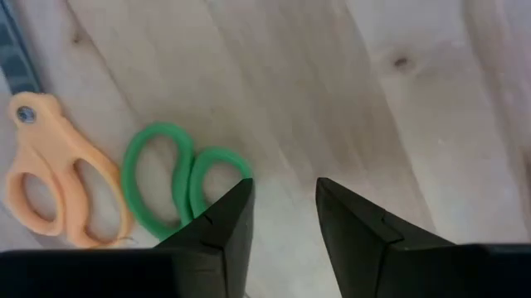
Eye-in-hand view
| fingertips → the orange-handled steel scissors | 0.103 m. |
